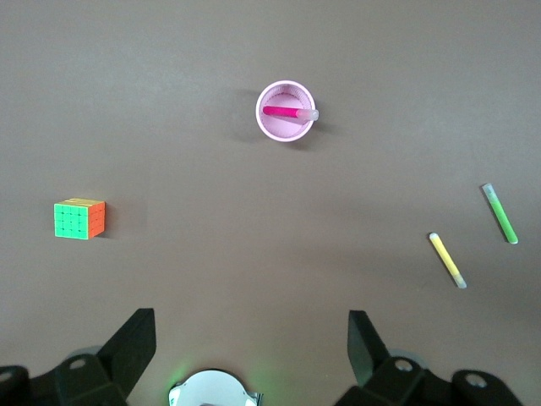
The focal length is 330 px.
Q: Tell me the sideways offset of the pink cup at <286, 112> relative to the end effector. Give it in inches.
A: Best guess: 1.2 in right.
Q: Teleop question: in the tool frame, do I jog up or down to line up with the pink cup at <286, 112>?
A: The gripper should go up.
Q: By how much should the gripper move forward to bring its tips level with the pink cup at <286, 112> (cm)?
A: 37.5 cm.
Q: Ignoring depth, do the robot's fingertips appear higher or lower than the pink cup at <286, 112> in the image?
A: The robot's fingertips are lower in the image.
